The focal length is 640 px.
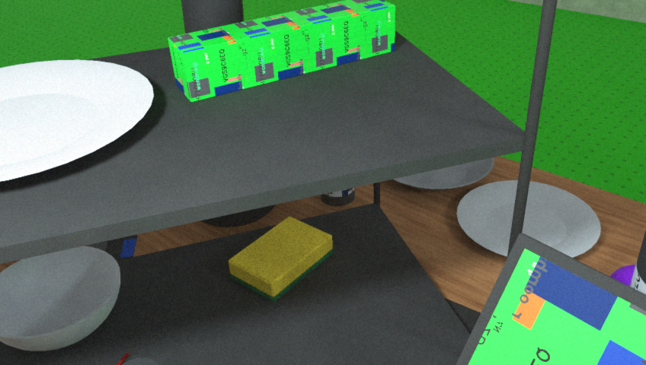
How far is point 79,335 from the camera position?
0.596 metres

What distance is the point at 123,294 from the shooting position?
0.685 m

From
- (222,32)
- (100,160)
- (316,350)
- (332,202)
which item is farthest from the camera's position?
(332,202)

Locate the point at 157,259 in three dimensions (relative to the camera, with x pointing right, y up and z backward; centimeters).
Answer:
(-19.0, -8.8, -73.2)

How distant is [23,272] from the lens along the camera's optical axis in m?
0.667

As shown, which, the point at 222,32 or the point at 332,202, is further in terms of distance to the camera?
the point at 332,202

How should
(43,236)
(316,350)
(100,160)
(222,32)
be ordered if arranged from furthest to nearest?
(316,350)
(222,32)
(100,160)
(43,236)

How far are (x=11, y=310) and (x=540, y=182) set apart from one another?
65.1cm

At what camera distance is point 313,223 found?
778mm

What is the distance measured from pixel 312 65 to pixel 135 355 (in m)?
0.321

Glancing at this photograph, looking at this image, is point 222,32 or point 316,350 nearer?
point 222,32

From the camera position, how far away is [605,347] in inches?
16.69

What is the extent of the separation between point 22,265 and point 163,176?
33.1 centimetres

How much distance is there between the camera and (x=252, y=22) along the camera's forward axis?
54.5cm

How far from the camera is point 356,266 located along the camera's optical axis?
2.317 feet

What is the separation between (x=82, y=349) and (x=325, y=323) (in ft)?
0.779

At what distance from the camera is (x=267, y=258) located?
684 mm

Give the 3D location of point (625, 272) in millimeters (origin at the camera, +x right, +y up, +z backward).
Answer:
(292, -87, -619)

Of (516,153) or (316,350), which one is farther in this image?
(516,153)

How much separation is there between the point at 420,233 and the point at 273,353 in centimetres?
25.6

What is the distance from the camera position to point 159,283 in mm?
698

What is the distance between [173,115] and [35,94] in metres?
0.131

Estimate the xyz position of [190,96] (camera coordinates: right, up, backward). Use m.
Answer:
(-0.106, 0.069, -0.514)
